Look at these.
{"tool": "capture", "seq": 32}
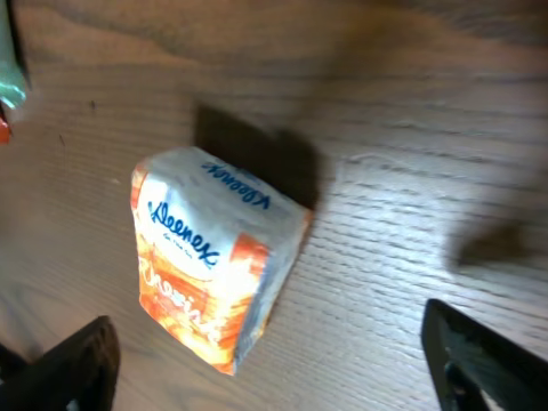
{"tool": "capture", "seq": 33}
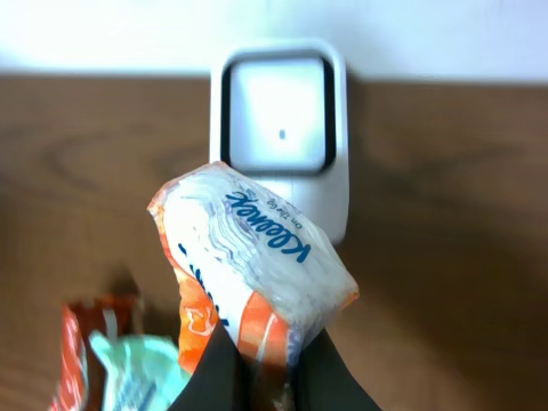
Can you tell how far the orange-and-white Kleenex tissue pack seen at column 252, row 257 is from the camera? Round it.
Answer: The orange-and-white Kleenex tissue pack seen at column 252, row 257 sits about 3 inches away.
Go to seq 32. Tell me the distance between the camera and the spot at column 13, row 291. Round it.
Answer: I'd say 14 inches.
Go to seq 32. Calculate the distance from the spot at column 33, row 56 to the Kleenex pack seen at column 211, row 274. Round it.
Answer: I get 5 inches.
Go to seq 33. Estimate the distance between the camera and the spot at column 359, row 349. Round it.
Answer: It's 10 inches away.
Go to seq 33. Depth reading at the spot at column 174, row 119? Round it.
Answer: Its depth is about 13 inches.
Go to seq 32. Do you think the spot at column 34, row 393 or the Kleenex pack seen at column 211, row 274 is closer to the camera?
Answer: The spot at column 34, row 393, it seems.
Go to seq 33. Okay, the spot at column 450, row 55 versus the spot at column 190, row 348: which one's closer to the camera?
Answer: The nearer one is the spot at column 190, row 348.
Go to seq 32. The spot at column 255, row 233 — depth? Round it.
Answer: Roughly 4 inches.
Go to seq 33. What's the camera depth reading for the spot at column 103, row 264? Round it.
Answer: 11 inches.
